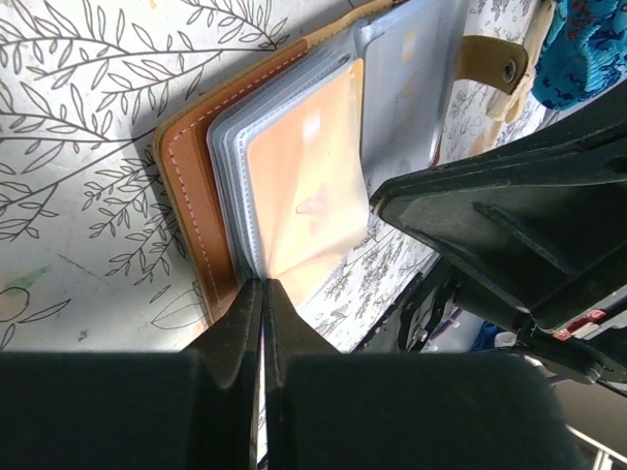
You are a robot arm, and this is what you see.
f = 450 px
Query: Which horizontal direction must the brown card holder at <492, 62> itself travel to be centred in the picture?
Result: left
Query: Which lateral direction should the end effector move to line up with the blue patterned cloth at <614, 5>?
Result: right
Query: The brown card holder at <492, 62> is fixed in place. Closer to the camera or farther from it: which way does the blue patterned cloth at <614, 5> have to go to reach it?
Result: closer
